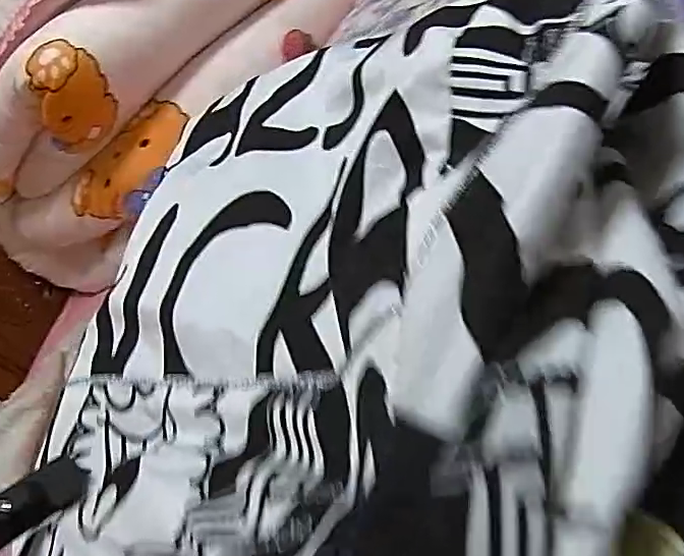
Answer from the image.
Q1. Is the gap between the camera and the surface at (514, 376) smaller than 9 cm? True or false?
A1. False.

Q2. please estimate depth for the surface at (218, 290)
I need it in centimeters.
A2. 24.5

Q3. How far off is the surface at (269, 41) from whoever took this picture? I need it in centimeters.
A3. 95.9

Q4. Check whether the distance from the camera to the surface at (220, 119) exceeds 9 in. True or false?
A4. True.

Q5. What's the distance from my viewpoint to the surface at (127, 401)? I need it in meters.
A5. 0.242

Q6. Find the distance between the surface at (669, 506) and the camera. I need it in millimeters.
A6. 129

